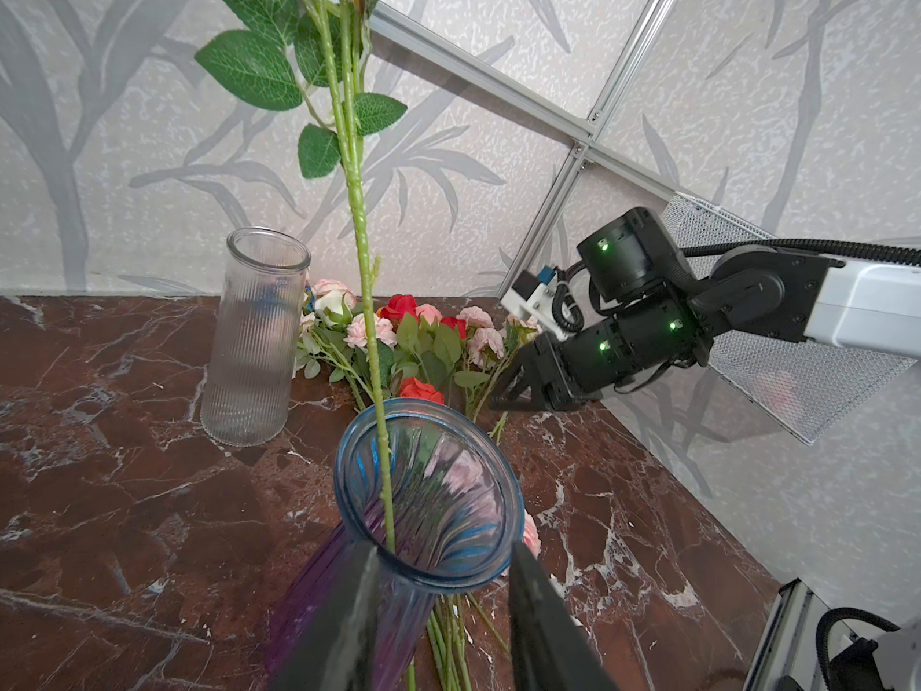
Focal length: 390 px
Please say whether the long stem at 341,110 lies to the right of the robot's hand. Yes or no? no
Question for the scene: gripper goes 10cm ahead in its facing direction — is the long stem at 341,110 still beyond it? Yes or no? yes
